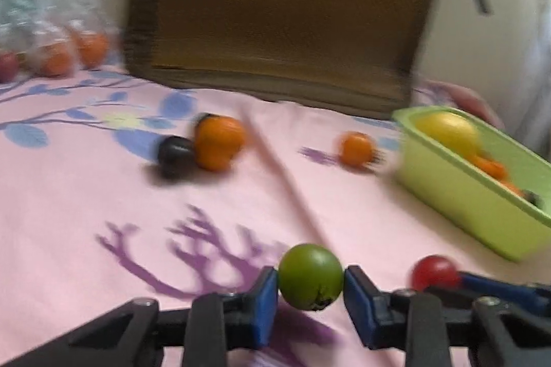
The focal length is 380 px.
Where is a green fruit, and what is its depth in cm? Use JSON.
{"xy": [311, 274], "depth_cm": 14.5}
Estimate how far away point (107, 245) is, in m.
0.163
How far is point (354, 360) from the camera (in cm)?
15.9
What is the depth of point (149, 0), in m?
0.348
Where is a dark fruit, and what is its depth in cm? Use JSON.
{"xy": [177, 154], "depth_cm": 21.4}
